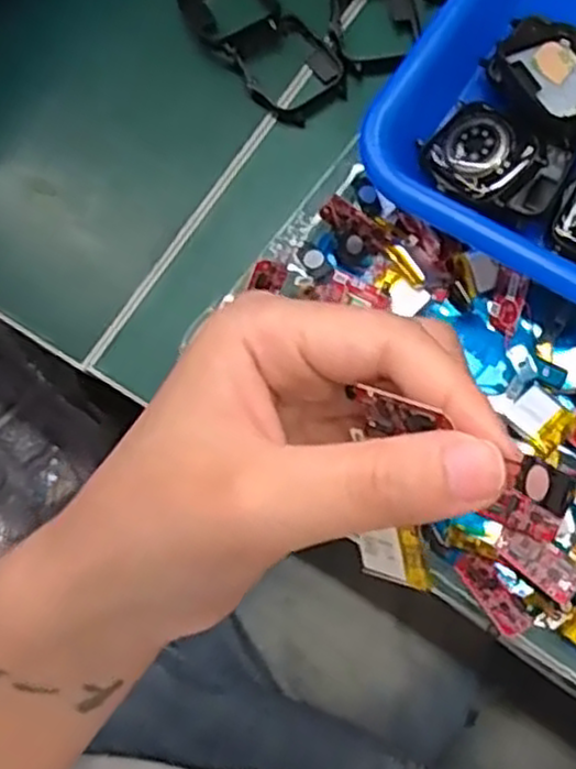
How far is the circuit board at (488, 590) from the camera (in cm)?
25.6
